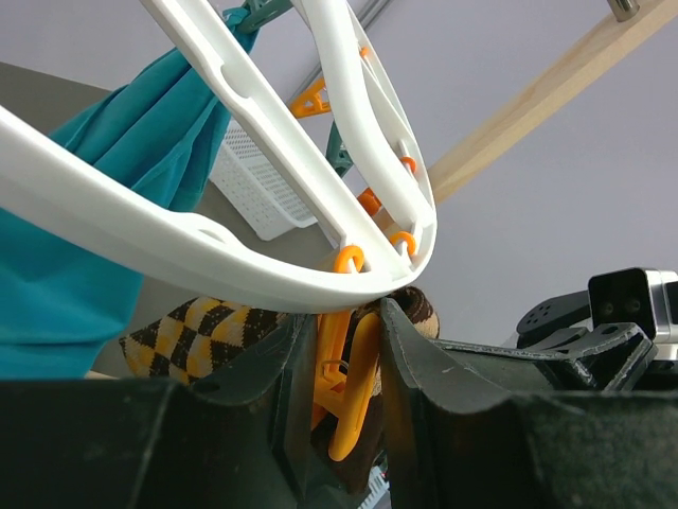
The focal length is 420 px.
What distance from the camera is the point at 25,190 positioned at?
6.4cm

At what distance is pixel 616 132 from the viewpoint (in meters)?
0.75

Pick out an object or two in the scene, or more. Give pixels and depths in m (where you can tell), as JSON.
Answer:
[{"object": "orange clip", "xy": [350, 415], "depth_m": 0.138}, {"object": "hanger", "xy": [127, 208]}]

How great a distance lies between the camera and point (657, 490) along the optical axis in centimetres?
2.8

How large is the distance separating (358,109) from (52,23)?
2.453ft

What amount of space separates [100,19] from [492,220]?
81.3 centimetres

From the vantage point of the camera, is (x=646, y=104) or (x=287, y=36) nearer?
(x=646, y=104)

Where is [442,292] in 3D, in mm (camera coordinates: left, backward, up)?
(-226, -955, -85)

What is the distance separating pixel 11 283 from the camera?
366 millimetres

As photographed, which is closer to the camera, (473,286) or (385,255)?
(385,255)

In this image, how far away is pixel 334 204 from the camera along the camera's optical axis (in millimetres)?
137

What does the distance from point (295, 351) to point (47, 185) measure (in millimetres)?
59

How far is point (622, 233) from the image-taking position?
76.4cm

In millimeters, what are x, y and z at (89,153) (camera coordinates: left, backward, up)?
(212, -340, 84)

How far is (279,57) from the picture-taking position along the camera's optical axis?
96.8 centimetres

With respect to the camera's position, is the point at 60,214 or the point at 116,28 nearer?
the point at 60,214

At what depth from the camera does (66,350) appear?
0.39 metres

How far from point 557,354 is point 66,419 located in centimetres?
20.7
